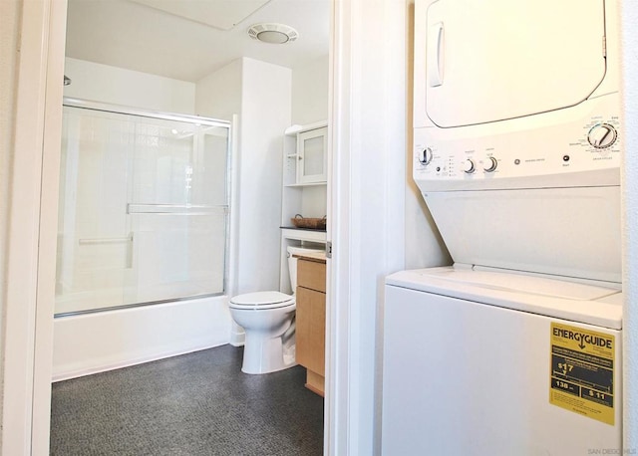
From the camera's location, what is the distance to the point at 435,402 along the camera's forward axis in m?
1.08

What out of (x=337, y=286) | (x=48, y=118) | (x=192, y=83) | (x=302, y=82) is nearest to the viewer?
(x=48, y=118)

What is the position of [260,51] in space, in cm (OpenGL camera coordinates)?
(-47, 142, -306)

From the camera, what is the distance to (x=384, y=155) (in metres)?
1.35

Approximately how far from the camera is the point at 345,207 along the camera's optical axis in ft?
4.17

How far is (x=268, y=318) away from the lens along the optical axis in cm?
248

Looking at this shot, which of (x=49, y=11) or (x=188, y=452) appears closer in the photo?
(x=49, y=11)

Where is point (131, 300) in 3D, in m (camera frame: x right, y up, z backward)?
(-1.48, -0.57, -3.00)

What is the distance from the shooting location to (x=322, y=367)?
2.14 m

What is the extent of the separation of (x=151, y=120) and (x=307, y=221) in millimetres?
1488

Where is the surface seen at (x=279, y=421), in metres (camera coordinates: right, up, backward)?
(-0.20, -0.97, -1.90)

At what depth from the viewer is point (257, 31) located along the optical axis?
2.69 m

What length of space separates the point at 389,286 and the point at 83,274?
2710 millimetres

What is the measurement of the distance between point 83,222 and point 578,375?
3287 millimetres

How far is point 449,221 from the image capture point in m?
1.33

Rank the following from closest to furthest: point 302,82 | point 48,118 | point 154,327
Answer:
point 48,118 < point 154,327 < point 302,82

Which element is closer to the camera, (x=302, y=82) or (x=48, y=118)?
(x=48, y=118)

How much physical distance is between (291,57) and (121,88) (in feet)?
5.47

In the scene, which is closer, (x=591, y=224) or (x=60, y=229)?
(x=591, y=224)

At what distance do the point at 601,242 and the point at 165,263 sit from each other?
10.1 ft

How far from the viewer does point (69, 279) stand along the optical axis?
2889 mm

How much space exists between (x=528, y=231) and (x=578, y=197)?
0.17 meters

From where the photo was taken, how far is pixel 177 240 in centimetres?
332
